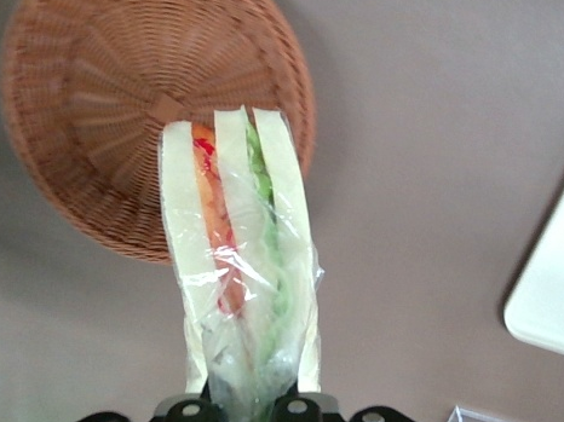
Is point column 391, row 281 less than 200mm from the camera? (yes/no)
No
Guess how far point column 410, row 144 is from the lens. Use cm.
45.7cm
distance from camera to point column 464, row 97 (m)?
0.434m
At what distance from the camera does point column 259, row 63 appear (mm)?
441mm
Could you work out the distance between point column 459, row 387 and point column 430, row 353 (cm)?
5.9cm
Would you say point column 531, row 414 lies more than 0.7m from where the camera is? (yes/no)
No
